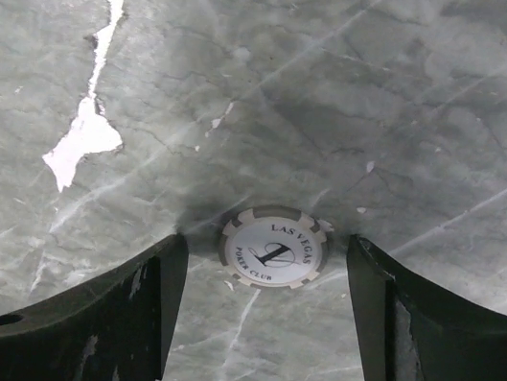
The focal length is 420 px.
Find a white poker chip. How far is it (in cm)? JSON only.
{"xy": [274, 239], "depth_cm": 14.7}
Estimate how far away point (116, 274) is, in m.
0.105
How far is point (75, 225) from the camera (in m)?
0.148
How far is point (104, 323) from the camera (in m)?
0.081
